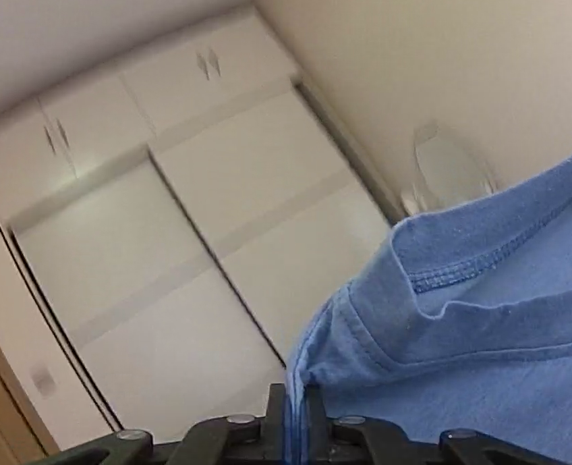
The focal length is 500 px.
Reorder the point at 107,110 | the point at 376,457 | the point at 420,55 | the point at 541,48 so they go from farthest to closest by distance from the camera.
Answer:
the point at 107,110, the point at 420,55, the point at 541,48, the point at 376,457

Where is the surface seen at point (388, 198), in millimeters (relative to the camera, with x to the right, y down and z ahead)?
(515, -179, 2540)

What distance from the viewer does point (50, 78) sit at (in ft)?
7.85

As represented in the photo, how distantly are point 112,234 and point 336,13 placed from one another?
1485 mm

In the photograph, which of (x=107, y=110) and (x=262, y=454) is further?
(x=107, y=110)

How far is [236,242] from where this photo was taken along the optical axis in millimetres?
2396

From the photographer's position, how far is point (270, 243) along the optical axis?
242.8 cm

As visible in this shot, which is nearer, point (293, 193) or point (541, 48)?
point (541, 48)

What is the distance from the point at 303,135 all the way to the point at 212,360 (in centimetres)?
123.2

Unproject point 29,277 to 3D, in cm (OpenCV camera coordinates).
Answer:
(-123.2, 19.0, 220.6)

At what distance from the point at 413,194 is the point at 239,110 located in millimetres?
995

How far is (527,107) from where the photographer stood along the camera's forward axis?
1.62 m

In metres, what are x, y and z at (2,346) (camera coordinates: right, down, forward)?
(-1.348, 0.504, 2.085)

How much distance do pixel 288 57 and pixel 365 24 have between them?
2.320ft

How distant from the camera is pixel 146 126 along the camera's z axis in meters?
2.48

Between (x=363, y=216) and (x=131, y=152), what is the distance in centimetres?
121.1

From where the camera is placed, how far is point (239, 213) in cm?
244.3

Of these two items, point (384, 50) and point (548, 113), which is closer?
point (548, 113)

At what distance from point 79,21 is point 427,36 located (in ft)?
5.27

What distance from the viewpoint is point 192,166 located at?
246.9 centimetres

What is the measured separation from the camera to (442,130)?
2.02 metres

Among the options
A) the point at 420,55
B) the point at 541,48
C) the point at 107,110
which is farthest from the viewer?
the point at 107,110

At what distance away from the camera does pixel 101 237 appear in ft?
7.51
